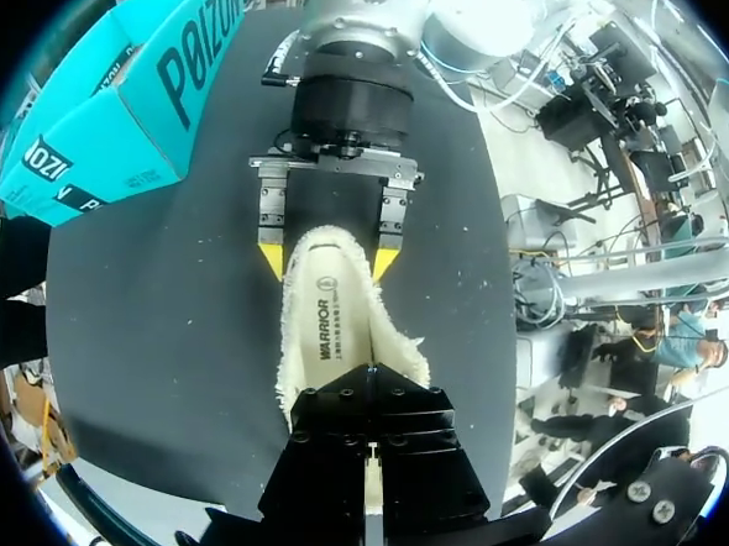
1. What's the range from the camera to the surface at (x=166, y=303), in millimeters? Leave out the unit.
204
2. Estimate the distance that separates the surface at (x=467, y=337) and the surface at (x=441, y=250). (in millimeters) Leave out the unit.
105
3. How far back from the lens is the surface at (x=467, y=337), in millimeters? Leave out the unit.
276
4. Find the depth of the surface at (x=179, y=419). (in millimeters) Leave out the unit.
188
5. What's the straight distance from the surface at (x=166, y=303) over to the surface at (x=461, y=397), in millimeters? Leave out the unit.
337
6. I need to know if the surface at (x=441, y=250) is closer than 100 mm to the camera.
no
